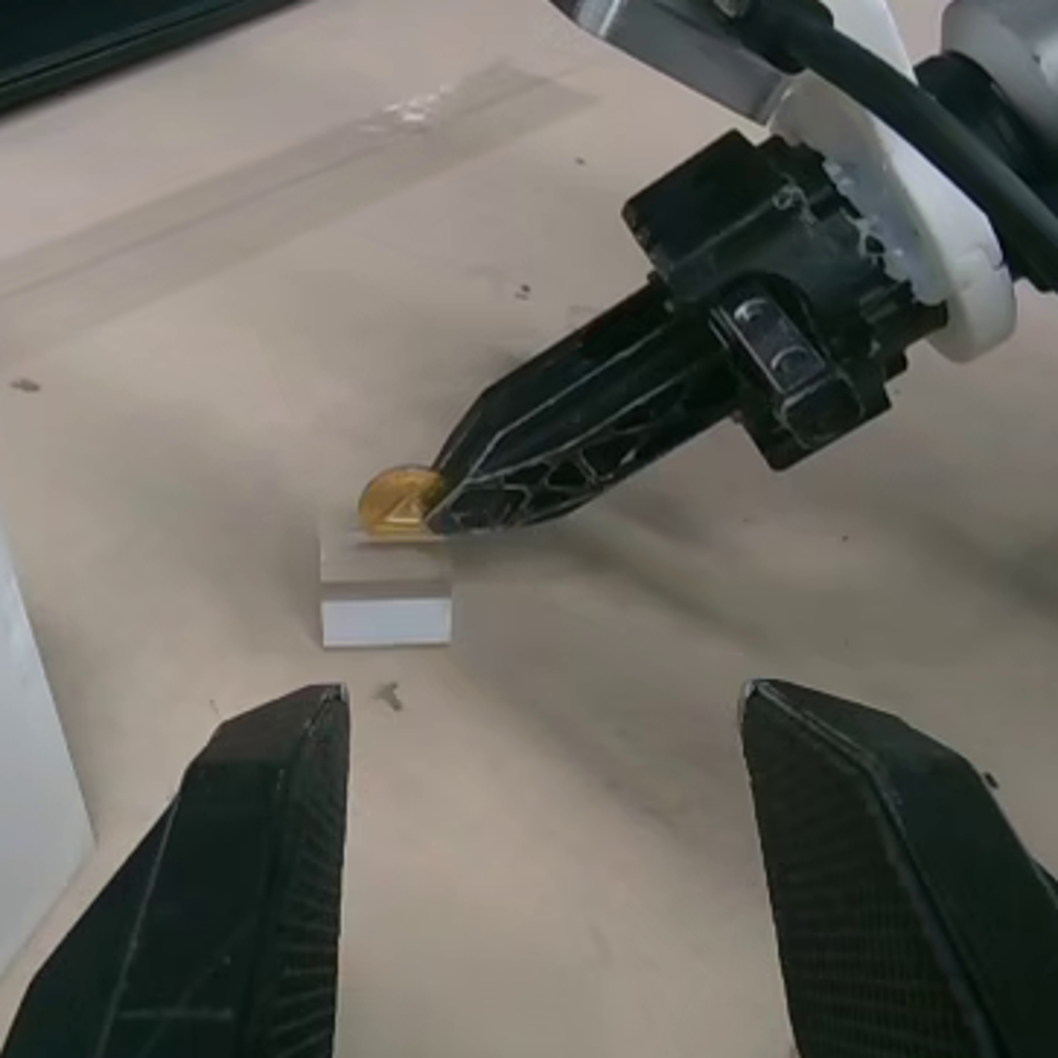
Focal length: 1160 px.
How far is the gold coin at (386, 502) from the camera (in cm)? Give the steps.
Actual span ~ 1.7 cm
Endpoints: (359, 502), (435, 502)
Span in pixels = 435 - 359 = 76 px
Distance from the camera = focal length * actual span / span in pixels = 1160 * 1.7 / 76 = 25.9 cm
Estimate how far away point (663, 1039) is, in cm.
19.3
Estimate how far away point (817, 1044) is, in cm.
8.3
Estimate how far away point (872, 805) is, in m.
0.07
